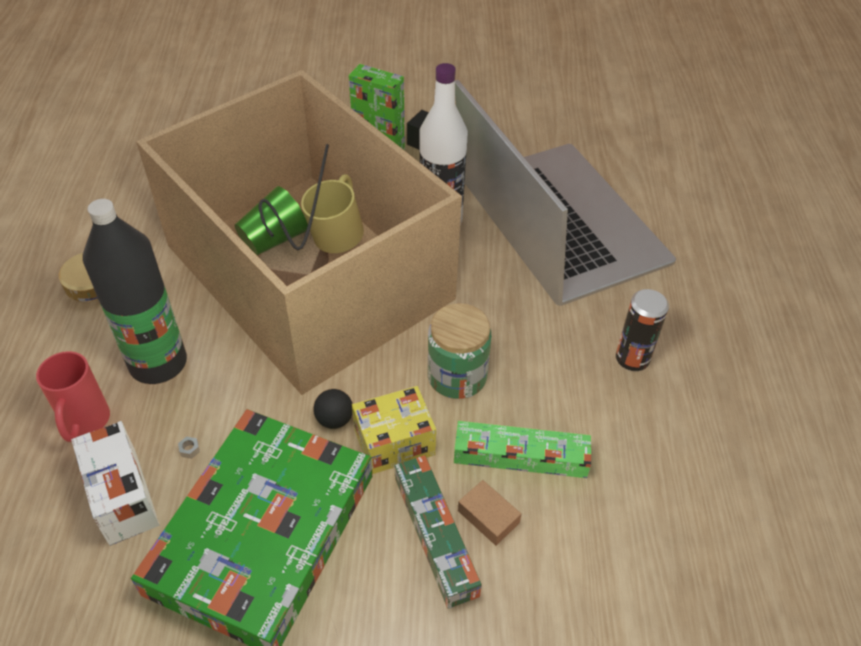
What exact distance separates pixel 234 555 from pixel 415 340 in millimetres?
443

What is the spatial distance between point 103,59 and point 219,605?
4.196 ft

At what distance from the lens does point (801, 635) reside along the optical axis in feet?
3.433

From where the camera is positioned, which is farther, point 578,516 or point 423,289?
point 423,289

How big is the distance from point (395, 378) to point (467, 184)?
44.5 centimetres

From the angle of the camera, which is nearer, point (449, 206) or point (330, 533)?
point (330, 533)

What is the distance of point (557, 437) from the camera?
1179 mm

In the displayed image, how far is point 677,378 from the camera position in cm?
129.6

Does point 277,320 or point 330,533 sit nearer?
point 330,533

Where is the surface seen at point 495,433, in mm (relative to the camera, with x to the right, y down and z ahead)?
(89, 152, 1182)

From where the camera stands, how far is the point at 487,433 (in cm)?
118.1

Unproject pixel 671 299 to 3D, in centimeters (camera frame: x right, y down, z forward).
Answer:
(39.2, -3.9, 139.9)

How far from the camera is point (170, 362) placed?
1257 millimetres

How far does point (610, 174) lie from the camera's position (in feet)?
5.241

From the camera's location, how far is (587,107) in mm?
1731

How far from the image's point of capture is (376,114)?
155.0cm

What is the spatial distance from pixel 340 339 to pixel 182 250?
342 mm

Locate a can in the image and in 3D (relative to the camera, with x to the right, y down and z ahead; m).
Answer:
[641,330], at (0.301, 0.010, 1.225)

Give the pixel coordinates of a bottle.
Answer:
(133, 296)
